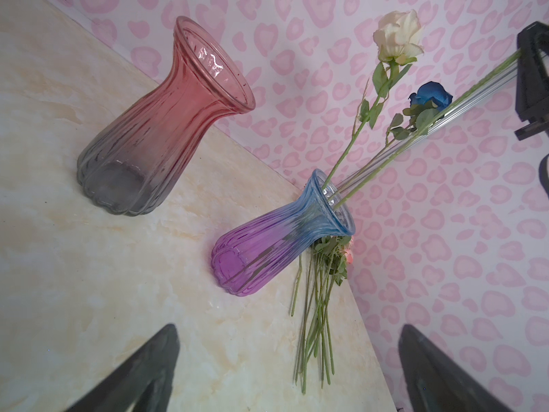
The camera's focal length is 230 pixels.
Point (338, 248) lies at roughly 28 in from the camera.
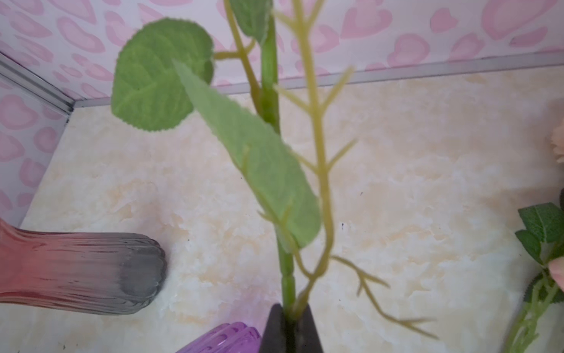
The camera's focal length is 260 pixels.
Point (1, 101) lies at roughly 22 in from the camera.
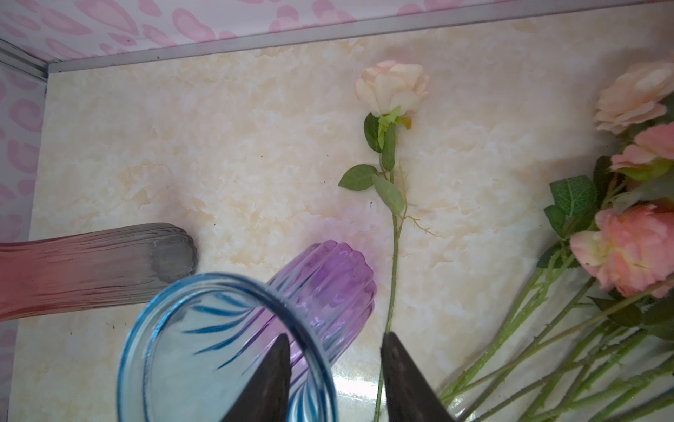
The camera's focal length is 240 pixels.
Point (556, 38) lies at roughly 11 in from the camera.
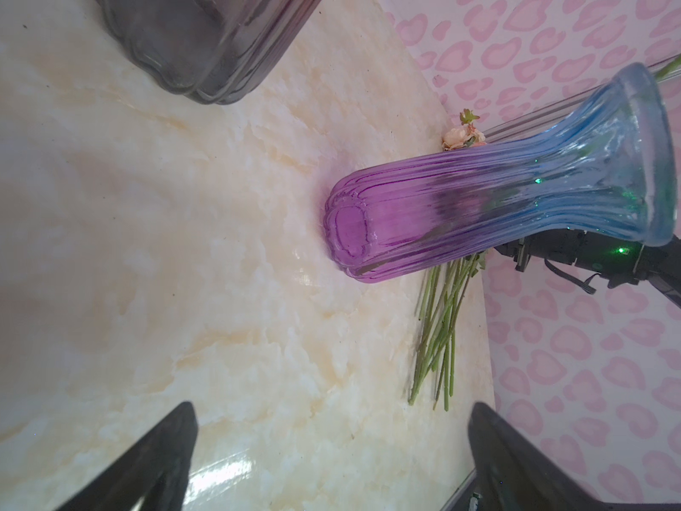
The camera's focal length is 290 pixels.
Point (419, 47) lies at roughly 23 in from the camera.
